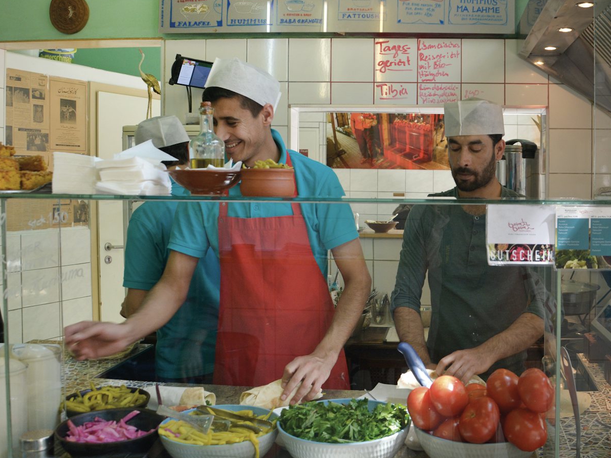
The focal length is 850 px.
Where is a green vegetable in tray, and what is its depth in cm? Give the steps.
Location: (344, 420)
Endpoints: (279, 422), (409, 420)
Apparent size = sqrt((409 - 279)^2 + (422 - 420)^2) = 130 px
Real size: about 22.8 cm
Distance = focal length * real size / apparent size = 850 * 22.8 / 130 = 149.1 cm
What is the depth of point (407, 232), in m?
1.559
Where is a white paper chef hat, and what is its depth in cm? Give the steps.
Location: (244, 81)
Endpoints: (212, 67), (280, 94)
Apparent size = sqrt((280 - 212)^2 + (94 - 67)^2) = 73 px
Real size: about 20.1 cm
Distance = focal length * real size / apparent size = 850 * 20.1 / 73 = 234.0 cm
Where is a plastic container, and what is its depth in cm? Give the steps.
Location: (40, 384)
Endpoints: (33, 343), (50, 434)
Apparent size = sqrt((50 - 33)^2 + (434 - 343)^2) = 93 px
Real size: about 17.5 cm
Distance = focal length * real size / apparent size = 850 * 17.5 / 93 = 159.9 cm
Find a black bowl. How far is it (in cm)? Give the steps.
Location: (116, 446)
Endpoints: (56, 438), (157, 427)
Apparent size = sqrt((157 - 56)^2 + (438 - 427)^2) = 102 px
Real size: about 18.4 cm
Distance = focal length * real size / apparent size = 850 * 18.4 / 102 = 153.3 cm
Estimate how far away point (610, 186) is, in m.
2.594
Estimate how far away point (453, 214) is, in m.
1.527
